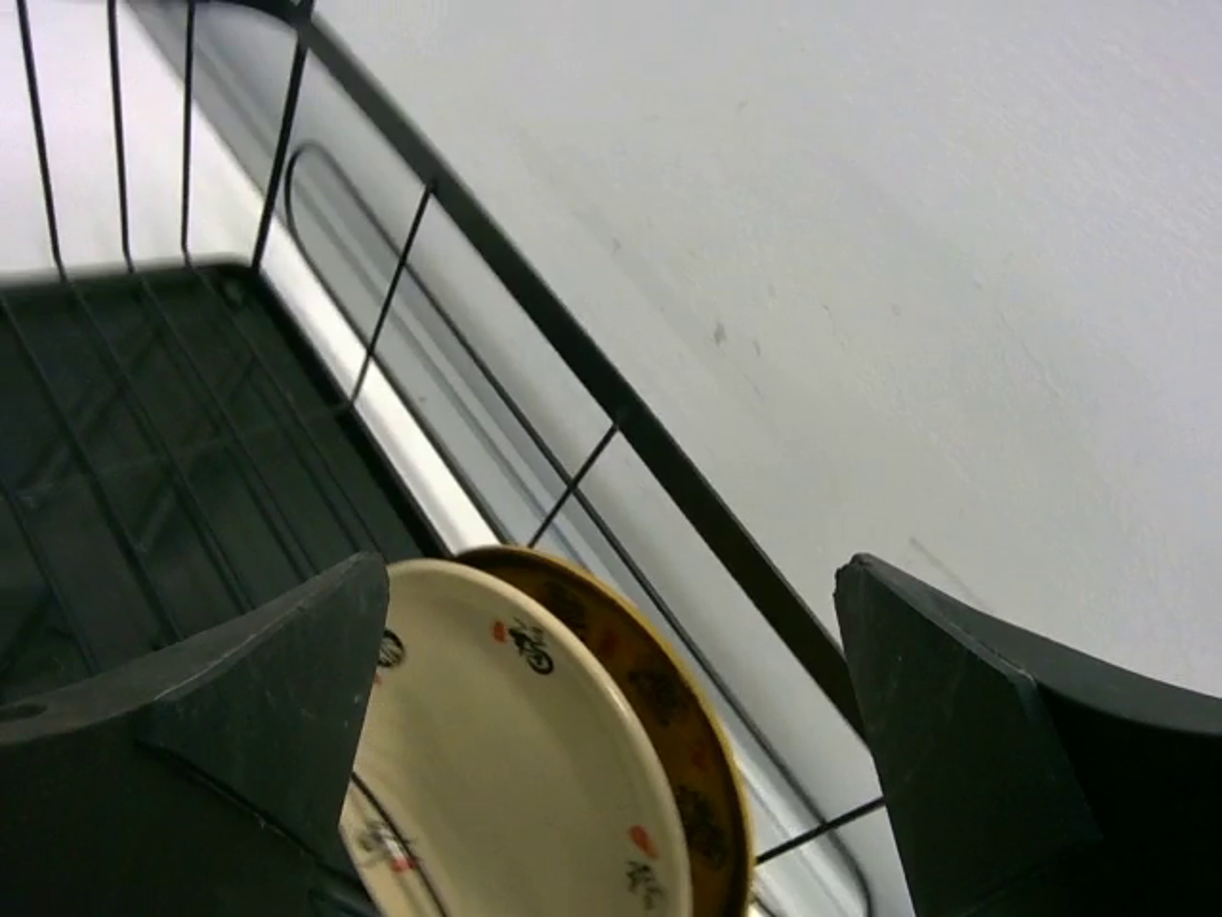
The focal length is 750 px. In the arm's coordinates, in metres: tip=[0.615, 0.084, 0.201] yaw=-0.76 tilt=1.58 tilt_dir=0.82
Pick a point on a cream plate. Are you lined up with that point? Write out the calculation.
Cream plate: at (506, 753)
Where the gripper would land if lowered straight down: (426, 809)
Error right in the picture ~ 0.013 m
Error up in the picture ~ 0.005 m
Picture right, in the arm's axes = (cos(yaw), sin(yaw)) = (cos(-0.76), sin(-0.76)) = (0.725, -0.689)
Picture up, in the arm's axes = (-sin(yaw), cos(yaw)) = (0.689, 0.725)
Move = error right * picture right + error up * picture up = 0.013 * (0.725, -0.689) + 0.005 * (0.689, 0.725) = (0.013, -0.005) m
Target = tip + move = (0.615, 0.084) + (0.013, -0.005) = (0.628, 0.079) m
Length of the move = sqrt(0.013**2 + (-0.005)**2) = 0.014 m
Lined up (within 0.02 m)? 0.014 < 0.02, so yes
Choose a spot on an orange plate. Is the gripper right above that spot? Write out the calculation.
Orange plate: at (634, 654)
Where the gripper would land if lowered straight down: (426, 809)
Error right in the picture ~ 0.031 m
Error up in the picture ~ 0.015 m
Picture right, in the arm's axes = (cos(yaw), sin(yaw)) = (cos(-0.76), sin(-0.76)) = (0.725, -0.689)
Picture up, in the arm's axes = (-sin(yaw), cos(yaw)) = (0.689, 0.725)
Move = error right * picture right + error up * picture up = 0.031 * (0.725, -0.689) + 0.015 * (0.689, 0.725) = (0.033, -0.010) m
Target = tip + move = (0.615, 0.084) + (0.033, -0.010) = (0.648, 0.074) m
Length of the move = sqrt(0.033**2 + (-0.010)**2) = 0.034 m
Lined up (within 0.02 m)? 0.034 >= 0.02, so no
